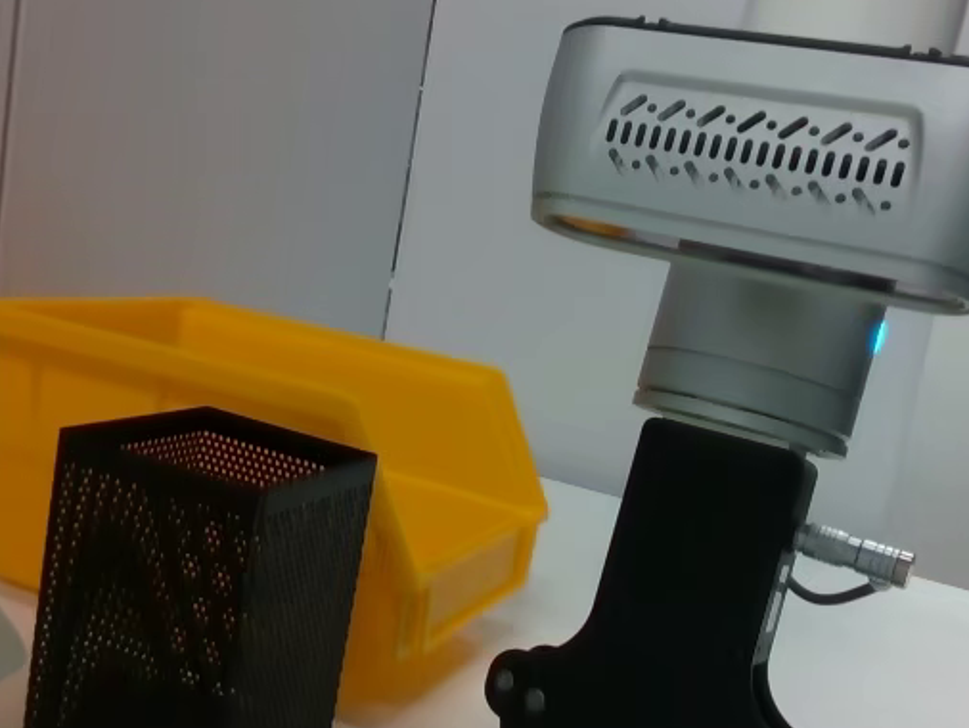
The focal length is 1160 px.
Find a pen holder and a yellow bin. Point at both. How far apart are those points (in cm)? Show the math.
Pen holder: at (203, 543), depth ~ 33.1 cm
Yellow bin: at (460, 508), depth ~ 55.1 cm
Difference in the image plane ~ 6.6 cm
Depth difference = 55.1 - 33.1 = 22.0 cm
Distance = sqrt(difference in the image plane**2 + depth difference**2) = sqrt(6.6**2 + 22.0**2) = 23.0 cm
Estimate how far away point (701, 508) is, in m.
0.249
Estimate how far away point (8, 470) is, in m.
0.499
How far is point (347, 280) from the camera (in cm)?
88.7
